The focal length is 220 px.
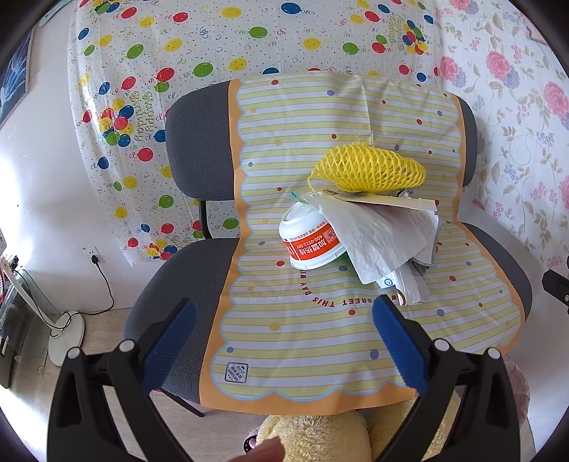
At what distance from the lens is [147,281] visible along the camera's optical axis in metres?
0.807

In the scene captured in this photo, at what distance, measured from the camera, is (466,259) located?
354 mm

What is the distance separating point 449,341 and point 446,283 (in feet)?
0.408

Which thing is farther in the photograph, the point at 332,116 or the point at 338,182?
the point at 332,116

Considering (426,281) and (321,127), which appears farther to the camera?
(321,127)

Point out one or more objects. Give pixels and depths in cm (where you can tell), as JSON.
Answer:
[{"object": "orange band", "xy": [311, 243]}, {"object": "yellow foam net", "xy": [370, 171]}, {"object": "striped yellow sheet", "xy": [320, 338], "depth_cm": 27.4}, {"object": "balloon-print sheet", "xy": [178, 71], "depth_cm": 40.9}]

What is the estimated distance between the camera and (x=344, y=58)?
46.9 centimetres

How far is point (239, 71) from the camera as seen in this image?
455 mm

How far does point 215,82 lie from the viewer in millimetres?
458

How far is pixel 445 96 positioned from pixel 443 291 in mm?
485

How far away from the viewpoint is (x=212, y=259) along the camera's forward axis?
1.460ft

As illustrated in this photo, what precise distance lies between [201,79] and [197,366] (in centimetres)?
64.7

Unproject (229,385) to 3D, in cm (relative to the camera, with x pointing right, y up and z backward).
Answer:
(-7.0, -18.8, -23.2)

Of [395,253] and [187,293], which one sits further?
[187,293]

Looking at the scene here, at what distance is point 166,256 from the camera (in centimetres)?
74.3

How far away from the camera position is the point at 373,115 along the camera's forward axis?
0.386 meters

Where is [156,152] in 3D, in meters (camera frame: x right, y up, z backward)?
(-0.375, 0.255, -0.527)

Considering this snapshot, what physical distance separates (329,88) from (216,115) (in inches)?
9.69
